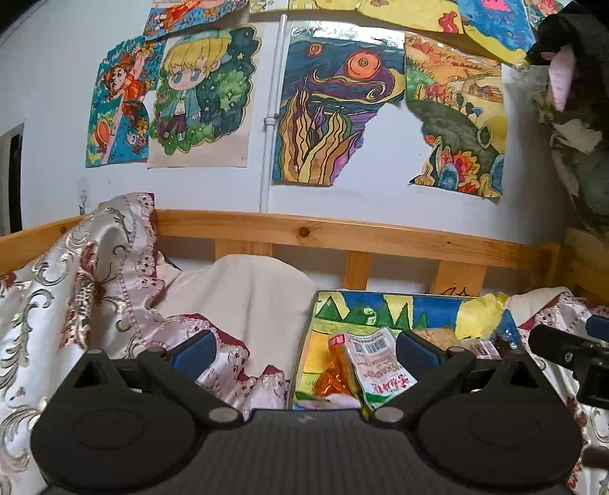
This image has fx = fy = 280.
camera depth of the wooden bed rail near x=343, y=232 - 20 in
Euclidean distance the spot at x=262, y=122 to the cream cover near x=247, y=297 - 14 in
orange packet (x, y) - x=335, y=373
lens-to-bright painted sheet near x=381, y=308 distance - 19 in
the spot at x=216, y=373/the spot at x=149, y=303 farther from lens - the spot at x=149, y=303
